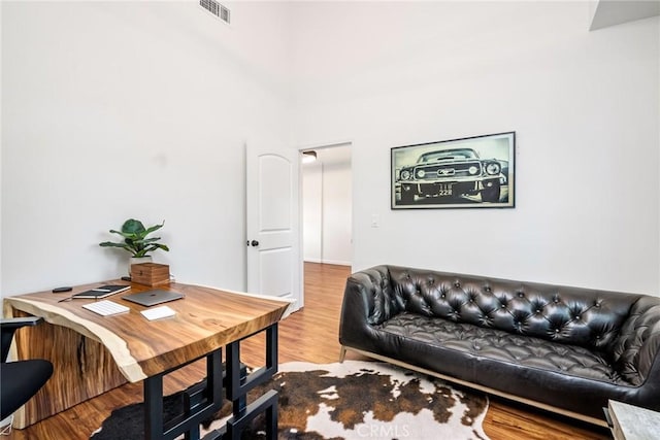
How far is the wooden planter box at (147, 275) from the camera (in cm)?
202.1
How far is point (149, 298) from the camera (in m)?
1.638
